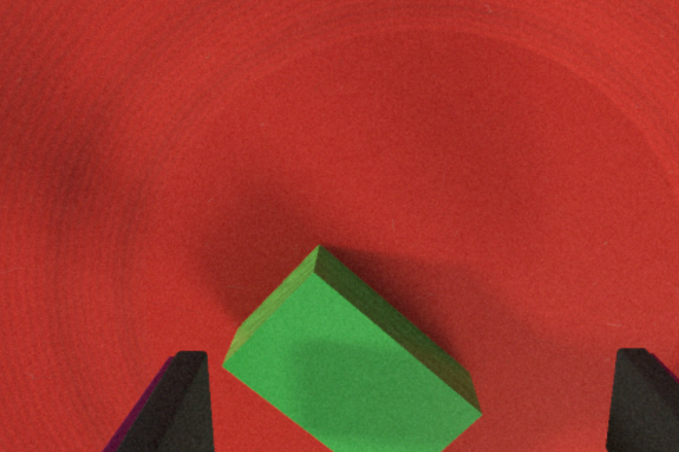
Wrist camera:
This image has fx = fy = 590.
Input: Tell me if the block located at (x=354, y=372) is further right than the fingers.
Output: no
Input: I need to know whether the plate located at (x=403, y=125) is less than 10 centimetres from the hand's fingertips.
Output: yes
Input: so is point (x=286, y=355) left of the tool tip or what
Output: yes
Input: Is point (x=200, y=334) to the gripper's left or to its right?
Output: left
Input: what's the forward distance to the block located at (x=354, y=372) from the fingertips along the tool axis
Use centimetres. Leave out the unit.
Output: 1.2
